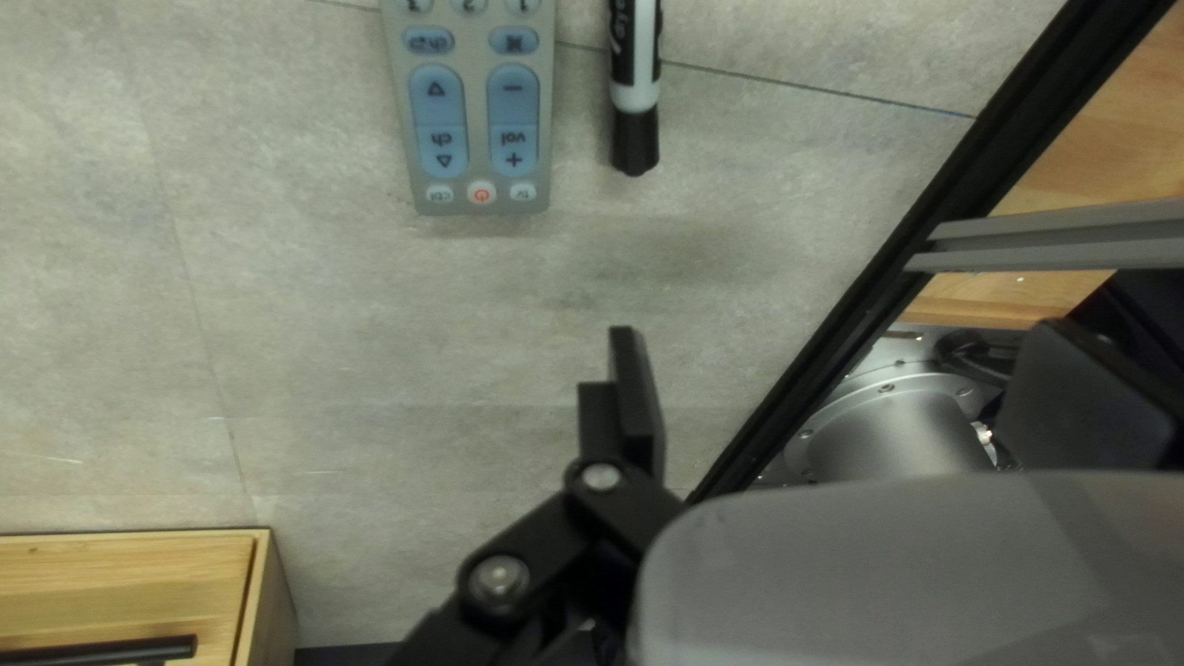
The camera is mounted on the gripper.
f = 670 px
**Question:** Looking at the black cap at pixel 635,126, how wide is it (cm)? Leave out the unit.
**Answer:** 1.6

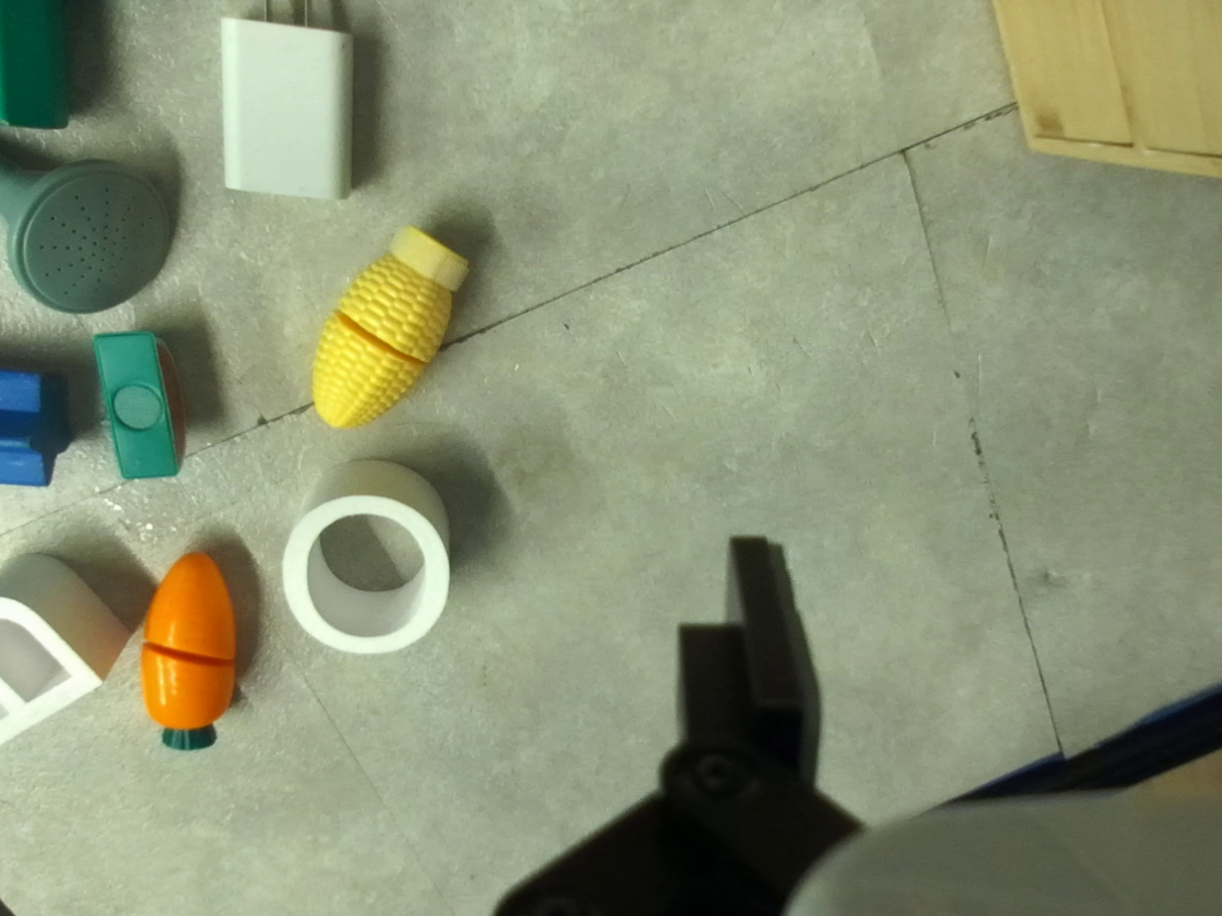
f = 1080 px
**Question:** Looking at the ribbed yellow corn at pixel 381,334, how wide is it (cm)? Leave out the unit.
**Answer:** 3.5

